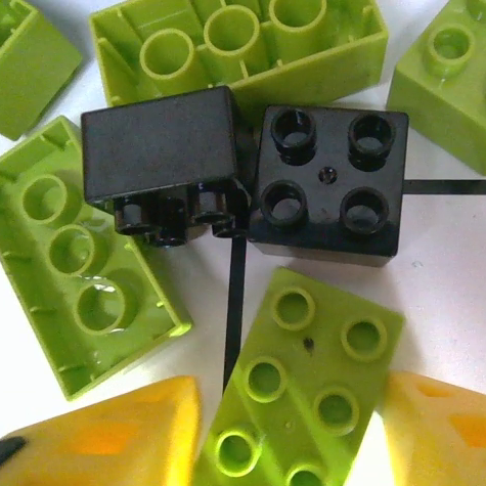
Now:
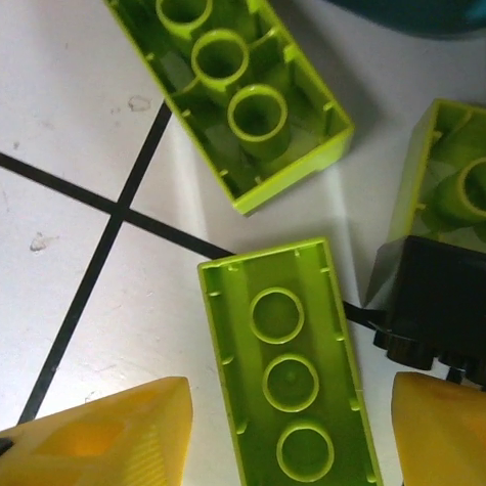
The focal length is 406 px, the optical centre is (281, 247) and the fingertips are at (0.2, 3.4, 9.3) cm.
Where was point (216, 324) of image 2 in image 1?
out of view
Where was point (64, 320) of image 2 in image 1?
out of view
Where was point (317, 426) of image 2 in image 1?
[104, 281]
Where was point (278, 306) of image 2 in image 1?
[48, 193]
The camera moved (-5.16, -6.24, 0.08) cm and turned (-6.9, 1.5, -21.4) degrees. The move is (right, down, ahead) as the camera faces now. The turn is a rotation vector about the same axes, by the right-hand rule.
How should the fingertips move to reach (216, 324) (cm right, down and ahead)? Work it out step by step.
Match in image 1: out of view, so can't triangulate
Depth by eye: about 9.6 cm
Right of the camera = (x - centre x) * depth / focal length = (216 - 281) * 9.6 / 406 = -1.5 cm
Down from the camera = (y - centre y) * depth / focal length = (324 - 247) * 9.6 / 406 = 1.8 cm
From the fingertips = (right, down, depth) - fingertips = (-1.5, 1.8, 9.6) - (0.2, 3.4, 9.3) = (-1.7, -1.6, 0.3) cm
Would closing now pinch that exact spot? maybe
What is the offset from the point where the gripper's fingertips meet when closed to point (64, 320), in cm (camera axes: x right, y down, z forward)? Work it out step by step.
Match in image 1: out of view, so can't triangulate
Depth by eye: about 11.1 cm
Right of the camera = (x - centre x) * depth / focal length = (64 - 281) * 11.1 / 406 = -5.9 cm
Down from the camera = (y - centre y) * depth / focal length = (320 - 247) * 11.1 / 406 = 2.0 cm
From the fingertips = (right, down, depth) - fingertips = (-5.9, 2.0, 11.1) - (0.2, 3.4, 9.3) = (-6.1, -1.4, 1.8) cm
Would closing now pinch that exact spot? no
